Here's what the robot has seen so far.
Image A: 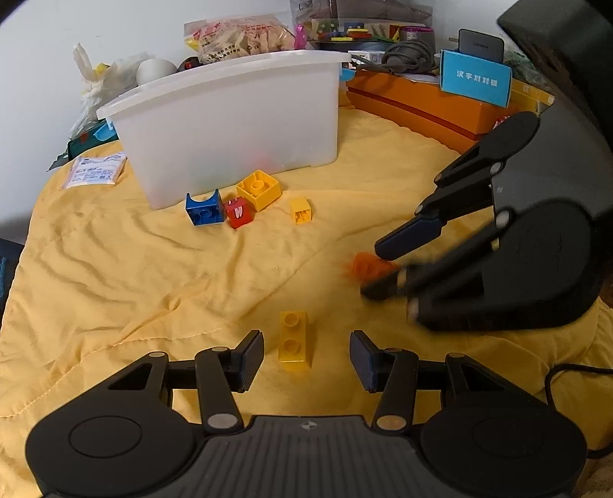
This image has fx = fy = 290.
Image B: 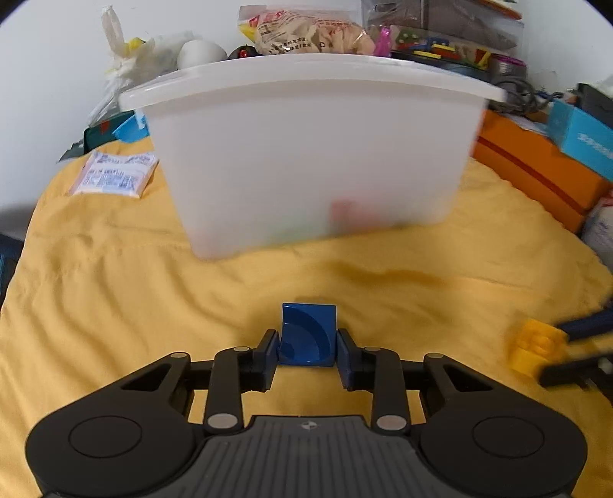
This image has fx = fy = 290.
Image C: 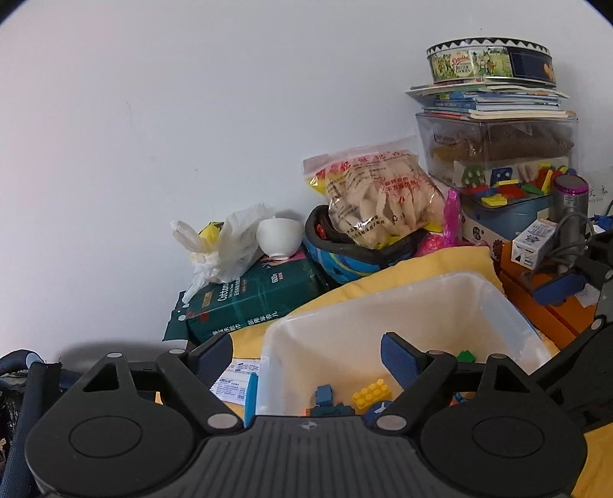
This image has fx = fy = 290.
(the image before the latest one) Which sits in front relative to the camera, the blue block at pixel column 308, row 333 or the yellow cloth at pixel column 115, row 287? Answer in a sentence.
The blue block is closer to the camera.

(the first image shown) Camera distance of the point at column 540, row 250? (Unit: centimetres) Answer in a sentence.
I'd say 6.7 centimeters.

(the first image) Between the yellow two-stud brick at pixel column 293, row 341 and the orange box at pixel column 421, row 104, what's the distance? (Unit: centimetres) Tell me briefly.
41.7 centimeters or so.

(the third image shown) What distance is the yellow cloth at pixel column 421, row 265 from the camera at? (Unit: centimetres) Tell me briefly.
Roughly 42.7 centimeters from the viewpoint.

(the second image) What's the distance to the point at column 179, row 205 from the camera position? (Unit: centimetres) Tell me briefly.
Roughly 18.9 centimeters.

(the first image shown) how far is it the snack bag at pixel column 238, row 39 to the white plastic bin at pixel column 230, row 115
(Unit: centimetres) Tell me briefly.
Looks like 40.5 centimeters.

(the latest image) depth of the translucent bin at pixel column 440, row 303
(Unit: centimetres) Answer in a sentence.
It's 33.2 centimeters away.

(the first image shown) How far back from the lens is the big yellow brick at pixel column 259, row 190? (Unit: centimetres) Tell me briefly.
Approximately 27.8 centimeters.

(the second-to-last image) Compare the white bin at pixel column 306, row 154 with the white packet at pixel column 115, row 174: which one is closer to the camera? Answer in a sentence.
The white bin is closer to the camera.

